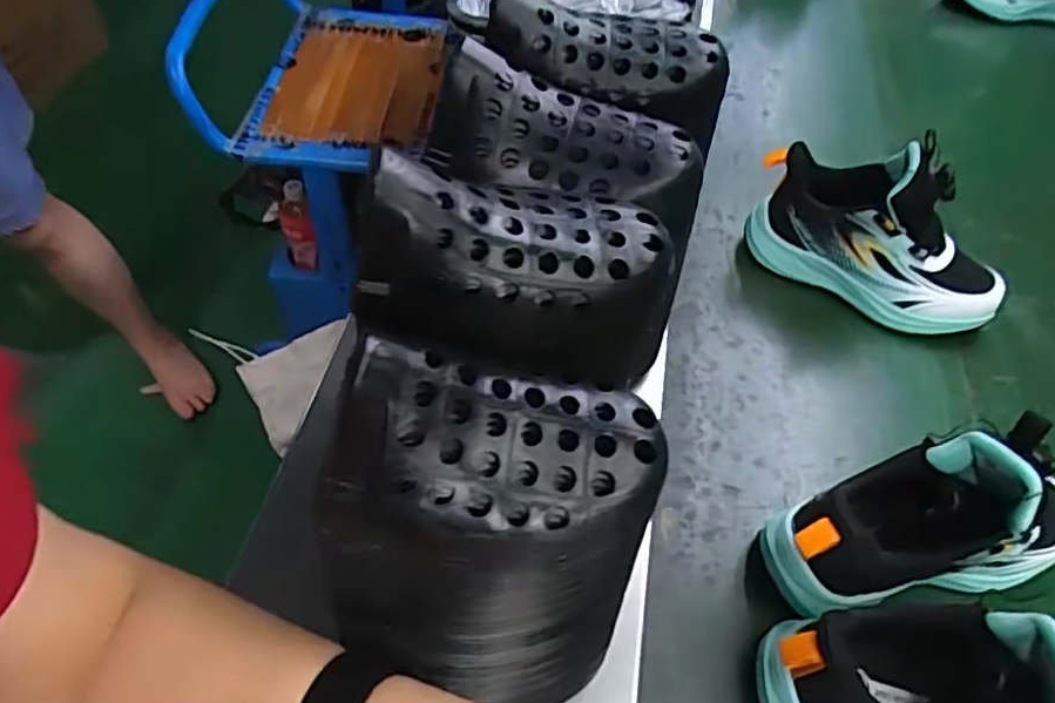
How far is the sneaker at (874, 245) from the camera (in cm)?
55.7
